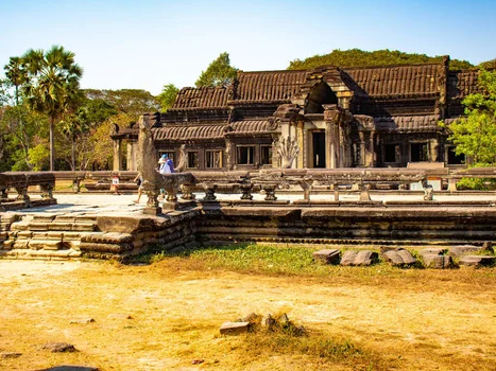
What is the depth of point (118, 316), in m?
6.875
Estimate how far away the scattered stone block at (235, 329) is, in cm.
601.6
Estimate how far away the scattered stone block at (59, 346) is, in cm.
565.6
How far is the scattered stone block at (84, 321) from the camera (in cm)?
668.4
